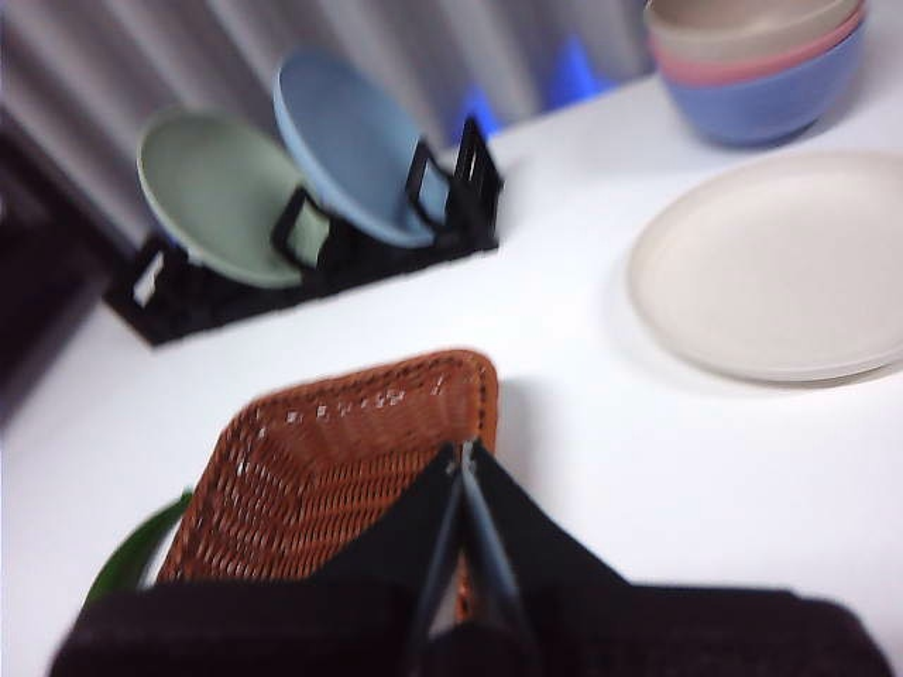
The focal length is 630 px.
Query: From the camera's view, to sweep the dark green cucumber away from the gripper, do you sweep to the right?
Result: no
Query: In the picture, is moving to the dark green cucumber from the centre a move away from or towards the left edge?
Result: towards
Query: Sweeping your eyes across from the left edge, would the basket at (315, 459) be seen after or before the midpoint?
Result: before
